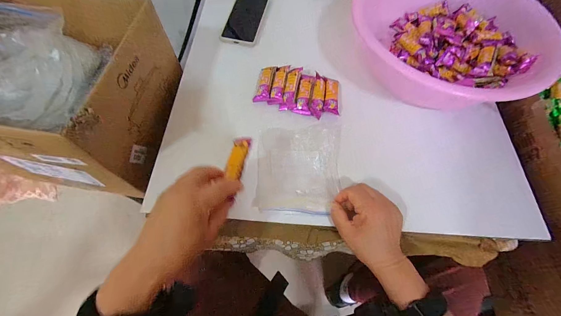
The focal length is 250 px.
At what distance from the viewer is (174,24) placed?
69.9 cm

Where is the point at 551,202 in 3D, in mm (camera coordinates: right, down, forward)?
(439, 71, 399)

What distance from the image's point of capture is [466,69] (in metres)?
0.472

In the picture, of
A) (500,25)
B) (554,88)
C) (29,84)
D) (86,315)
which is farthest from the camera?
(554,88)

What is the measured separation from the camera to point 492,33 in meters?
0.473

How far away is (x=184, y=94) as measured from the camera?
448 millimetres

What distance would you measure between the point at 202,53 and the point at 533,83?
0.575 meters

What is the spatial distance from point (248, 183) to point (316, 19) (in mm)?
398

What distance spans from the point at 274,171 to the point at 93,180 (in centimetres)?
30.7

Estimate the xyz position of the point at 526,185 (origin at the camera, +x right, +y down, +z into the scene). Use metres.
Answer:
(0.402, 0.045, 0.403)

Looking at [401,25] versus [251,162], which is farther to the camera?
[401,25]

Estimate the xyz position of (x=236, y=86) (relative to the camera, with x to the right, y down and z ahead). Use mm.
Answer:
(-84, -136, 469)

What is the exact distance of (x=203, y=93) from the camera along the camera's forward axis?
0.454 meters

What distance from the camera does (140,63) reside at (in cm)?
38.1

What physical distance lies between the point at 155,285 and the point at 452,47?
61.4 centimetres

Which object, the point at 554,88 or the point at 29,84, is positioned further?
the point at 554,88

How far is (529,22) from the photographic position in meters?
0.461

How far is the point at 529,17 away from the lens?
46.1cm

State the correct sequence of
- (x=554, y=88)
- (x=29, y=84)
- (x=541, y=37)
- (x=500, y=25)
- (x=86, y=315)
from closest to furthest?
(x=86, y=315), (x=29, y=84), (x=541, y=37), (x=500, y=25), (x=554, y=88)

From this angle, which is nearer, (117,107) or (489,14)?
(117,107)

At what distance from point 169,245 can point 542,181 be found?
1.868 ft

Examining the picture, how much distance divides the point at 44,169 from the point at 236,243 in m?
0.336

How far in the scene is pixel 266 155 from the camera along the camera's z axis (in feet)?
1.351
